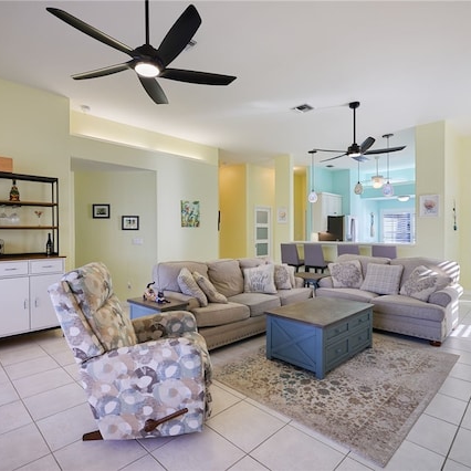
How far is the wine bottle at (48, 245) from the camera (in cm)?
412.1
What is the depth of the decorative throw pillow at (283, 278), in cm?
464.5
